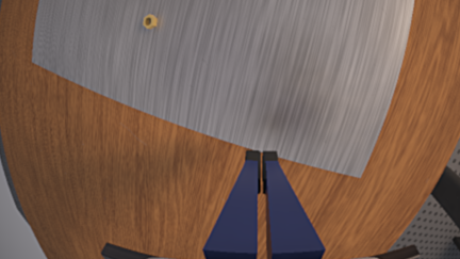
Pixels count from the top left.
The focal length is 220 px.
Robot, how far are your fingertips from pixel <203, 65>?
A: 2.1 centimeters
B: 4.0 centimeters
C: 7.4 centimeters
C
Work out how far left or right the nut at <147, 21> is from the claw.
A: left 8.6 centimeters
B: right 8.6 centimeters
A
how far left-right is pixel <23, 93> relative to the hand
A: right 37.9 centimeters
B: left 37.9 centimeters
B
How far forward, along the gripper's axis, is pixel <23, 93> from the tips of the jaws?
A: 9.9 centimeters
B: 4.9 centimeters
A
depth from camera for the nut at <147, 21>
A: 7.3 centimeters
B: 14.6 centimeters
B
